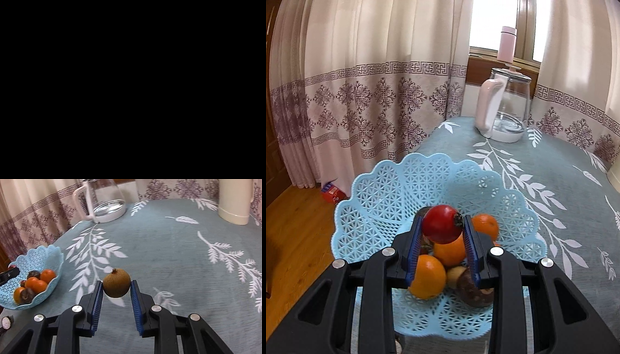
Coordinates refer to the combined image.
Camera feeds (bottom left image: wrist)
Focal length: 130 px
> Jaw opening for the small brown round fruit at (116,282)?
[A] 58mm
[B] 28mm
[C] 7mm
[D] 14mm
B
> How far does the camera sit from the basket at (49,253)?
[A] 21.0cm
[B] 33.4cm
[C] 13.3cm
B
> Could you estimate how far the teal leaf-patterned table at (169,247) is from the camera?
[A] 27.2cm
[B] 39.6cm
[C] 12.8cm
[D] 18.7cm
A
